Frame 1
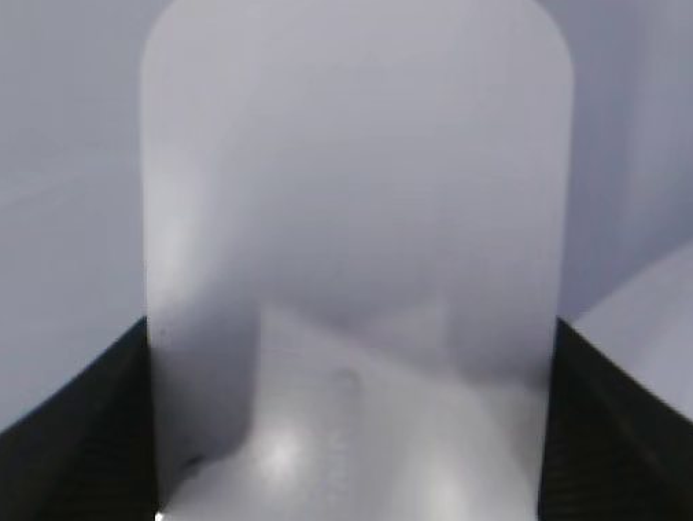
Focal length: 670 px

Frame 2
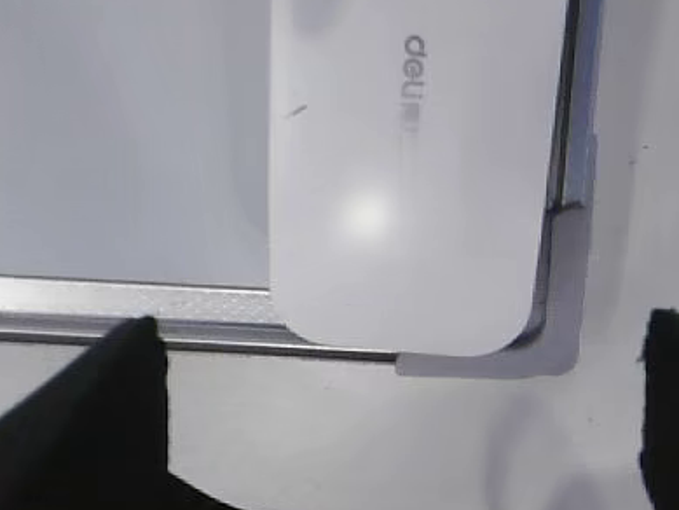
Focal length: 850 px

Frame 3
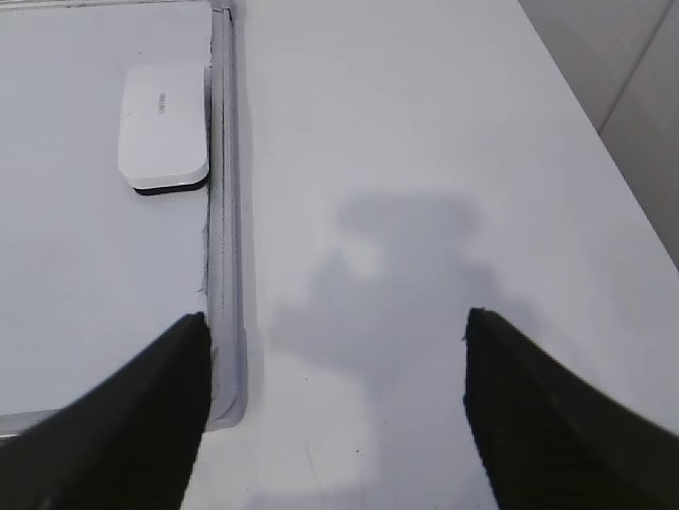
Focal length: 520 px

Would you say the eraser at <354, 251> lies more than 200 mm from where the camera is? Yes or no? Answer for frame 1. No
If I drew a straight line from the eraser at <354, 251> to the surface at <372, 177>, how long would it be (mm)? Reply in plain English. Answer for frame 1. 11 mm or so.
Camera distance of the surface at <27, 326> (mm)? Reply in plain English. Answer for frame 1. Maybe 146 mm.
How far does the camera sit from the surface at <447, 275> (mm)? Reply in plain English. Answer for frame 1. That's 96 mm.
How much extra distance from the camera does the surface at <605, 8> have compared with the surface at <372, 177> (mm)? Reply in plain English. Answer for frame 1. Approximately 26 mm.
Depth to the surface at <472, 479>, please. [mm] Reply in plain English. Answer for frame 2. Close to 263 mm.
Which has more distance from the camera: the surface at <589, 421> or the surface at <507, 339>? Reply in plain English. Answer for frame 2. The surface at <589, 421> is farther.
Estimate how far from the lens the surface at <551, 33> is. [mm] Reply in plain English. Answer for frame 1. Depth: 86 mm.
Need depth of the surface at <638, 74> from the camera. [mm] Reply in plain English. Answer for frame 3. It's roughly 774 mm from the lens.
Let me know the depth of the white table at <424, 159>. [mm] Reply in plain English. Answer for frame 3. I'd estimate 416 mm.
